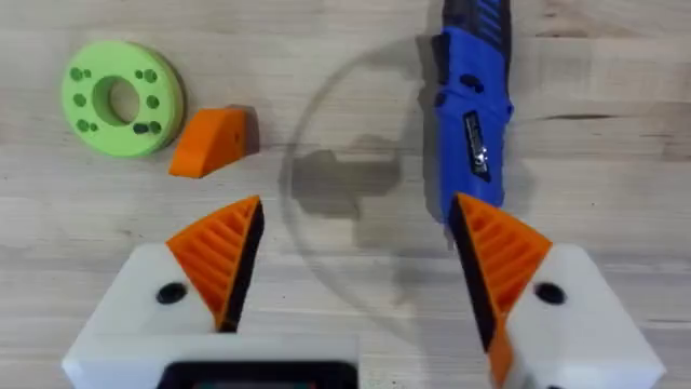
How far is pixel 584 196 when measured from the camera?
0.322m

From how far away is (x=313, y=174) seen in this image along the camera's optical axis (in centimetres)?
32.8

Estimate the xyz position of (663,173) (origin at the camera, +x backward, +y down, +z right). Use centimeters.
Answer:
(-31.5, -1.2, 25.0)

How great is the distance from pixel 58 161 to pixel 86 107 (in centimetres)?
6.9

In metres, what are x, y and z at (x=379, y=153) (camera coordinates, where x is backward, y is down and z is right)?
(-0.322, -0.028, 0.024)

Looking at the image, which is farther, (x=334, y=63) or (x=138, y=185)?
(x=138, y=185)

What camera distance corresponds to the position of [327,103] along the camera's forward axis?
1.033 ft

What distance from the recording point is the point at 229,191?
0.335m

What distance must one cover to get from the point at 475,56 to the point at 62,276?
1.305ft

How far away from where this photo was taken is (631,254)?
331 millimetres

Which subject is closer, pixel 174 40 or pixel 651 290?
pixel 174 40

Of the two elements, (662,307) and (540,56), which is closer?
(540,56)

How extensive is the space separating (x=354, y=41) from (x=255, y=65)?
8.0 cm

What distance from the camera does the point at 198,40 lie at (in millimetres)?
309

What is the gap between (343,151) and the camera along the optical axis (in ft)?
1.060

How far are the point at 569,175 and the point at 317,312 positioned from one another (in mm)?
243

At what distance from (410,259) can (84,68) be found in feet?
0.977

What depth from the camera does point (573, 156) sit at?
12.42 inches

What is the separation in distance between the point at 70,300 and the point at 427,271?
32.8cm

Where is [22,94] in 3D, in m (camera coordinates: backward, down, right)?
(-0.324, -0.077, -0.270)

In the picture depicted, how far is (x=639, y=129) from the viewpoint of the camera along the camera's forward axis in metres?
0.308
